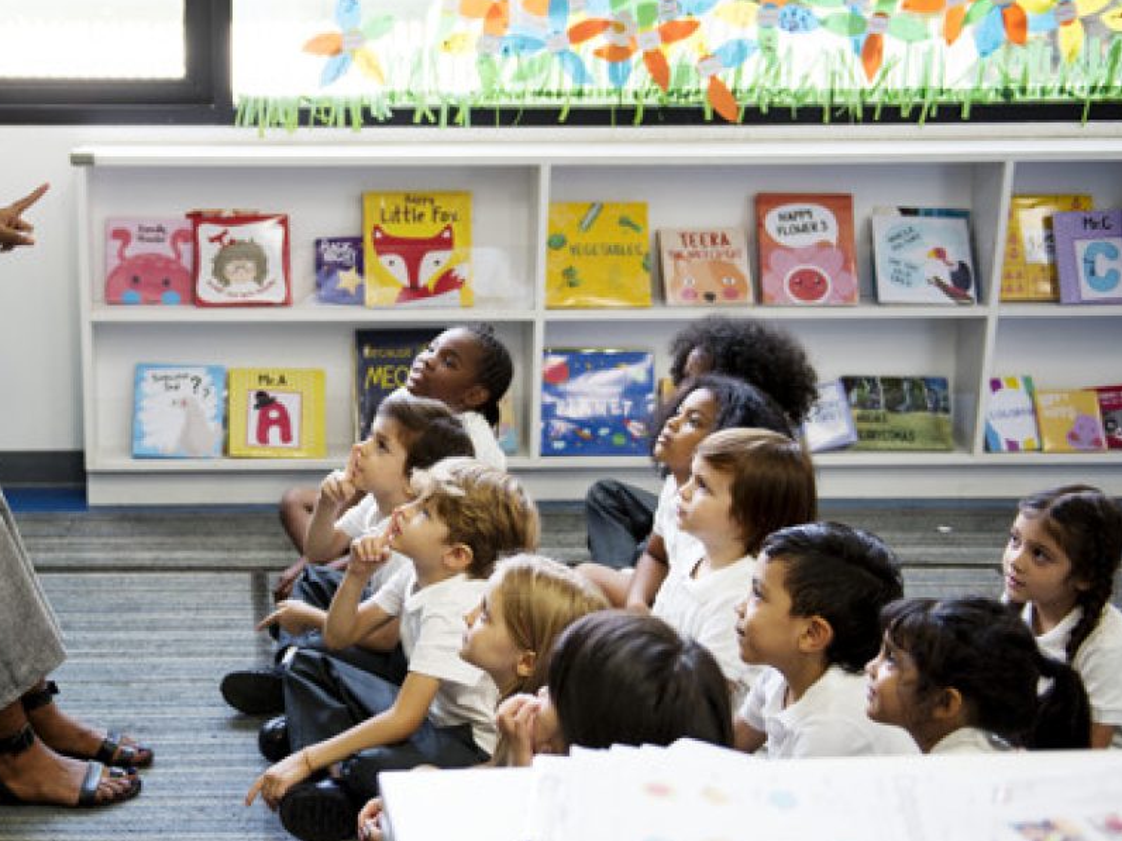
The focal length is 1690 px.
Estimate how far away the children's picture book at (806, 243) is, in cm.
416.4
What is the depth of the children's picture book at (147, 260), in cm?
409.8
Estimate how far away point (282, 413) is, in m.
4.160
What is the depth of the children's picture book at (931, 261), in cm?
416.8
